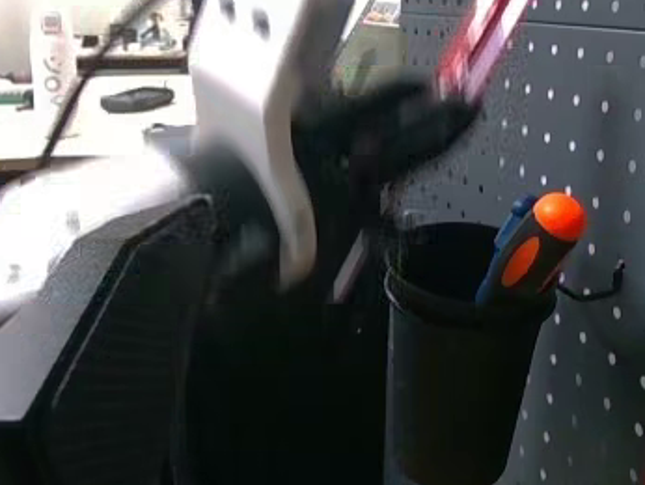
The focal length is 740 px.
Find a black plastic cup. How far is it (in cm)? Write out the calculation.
Position in the image: (472, 398)
Edges: (392, 358), (532, 358)
Apparent size = 532 - 392 = 140 px
Physical size ≈ 6.5 cm
Distance = focal length · physical size / apparent size = 740 · 6.5 / 140 = 34.4 cm
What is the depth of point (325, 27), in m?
0.217
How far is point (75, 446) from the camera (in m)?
0.066
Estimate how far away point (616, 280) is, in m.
0.353
